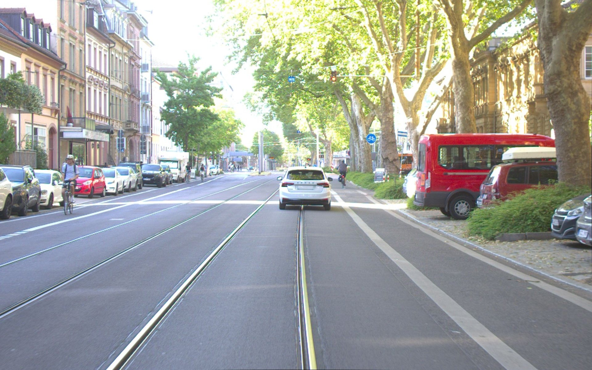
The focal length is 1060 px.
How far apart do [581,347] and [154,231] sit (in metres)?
15.6

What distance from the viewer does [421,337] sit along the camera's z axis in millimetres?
9370

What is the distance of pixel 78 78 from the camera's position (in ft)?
249

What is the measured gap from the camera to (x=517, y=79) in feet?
262

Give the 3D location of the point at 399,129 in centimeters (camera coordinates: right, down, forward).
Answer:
(645, -314, 6441)

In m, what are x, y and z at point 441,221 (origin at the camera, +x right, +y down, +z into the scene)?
(4.21, 1.14, 30.13)

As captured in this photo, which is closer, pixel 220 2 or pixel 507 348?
pixel 507 348

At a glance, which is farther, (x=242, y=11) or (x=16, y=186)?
(x=242, y=11)

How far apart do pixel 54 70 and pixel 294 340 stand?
202 feet

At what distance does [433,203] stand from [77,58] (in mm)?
50166

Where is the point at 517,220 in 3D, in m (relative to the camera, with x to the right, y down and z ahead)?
(4.70, 0.82, 22.21)

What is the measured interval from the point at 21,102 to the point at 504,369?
48.0 metres

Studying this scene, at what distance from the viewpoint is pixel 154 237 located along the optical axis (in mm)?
21725

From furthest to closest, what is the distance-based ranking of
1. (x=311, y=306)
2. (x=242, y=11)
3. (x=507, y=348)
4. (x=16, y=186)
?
(x=242, y=11) > (x=16, y=186) > (x=311, y=306) > (x=507, y=348)

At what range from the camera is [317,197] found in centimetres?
3390

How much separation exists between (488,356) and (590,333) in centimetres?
211

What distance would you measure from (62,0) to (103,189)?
25250 millimetres

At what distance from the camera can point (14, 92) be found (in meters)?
53.2

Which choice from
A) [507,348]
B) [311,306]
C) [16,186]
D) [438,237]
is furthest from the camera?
[16,186]

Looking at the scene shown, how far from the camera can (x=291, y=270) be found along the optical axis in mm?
14943

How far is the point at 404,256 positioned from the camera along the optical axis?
707 inches

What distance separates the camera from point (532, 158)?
2618 cm

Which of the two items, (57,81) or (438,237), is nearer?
(438,237)
